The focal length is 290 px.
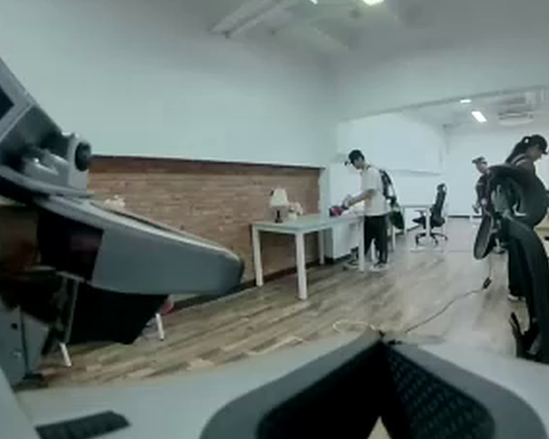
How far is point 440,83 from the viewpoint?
2621 mm

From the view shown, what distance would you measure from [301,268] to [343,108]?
2.242m

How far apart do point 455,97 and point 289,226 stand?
2.266m

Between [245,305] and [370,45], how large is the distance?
3417mm

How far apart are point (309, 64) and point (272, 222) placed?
213.4 cm

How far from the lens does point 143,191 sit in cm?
263.2

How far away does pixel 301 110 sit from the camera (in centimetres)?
355.8

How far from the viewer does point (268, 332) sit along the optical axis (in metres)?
2.274

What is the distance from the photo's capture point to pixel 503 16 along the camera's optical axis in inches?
74.90

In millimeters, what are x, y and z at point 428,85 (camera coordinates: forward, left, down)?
(2732, -1663, -1535)

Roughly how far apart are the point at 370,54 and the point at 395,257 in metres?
2.874

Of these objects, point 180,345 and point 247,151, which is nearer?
point 180,345

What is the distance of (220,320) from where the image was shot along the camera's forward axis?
2.547m

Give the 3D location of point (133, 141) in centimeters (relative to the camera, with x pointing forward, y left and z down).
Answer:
(249.2, 121.8, -62.2)

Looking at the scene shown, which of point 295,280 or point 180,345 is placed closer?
point 180,345

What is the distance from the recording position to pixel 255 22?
2493 millimetres

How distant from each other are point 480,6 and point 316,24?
6.406 ft

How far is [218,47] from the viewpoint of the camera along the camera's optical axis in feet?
9.247

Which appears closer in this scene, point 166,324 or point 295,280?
point 166,324

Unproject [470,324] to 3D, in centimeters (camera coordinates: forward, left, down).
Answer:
(178.3, -139.4, 84.5)

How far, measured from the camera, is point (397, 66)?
298.8cm
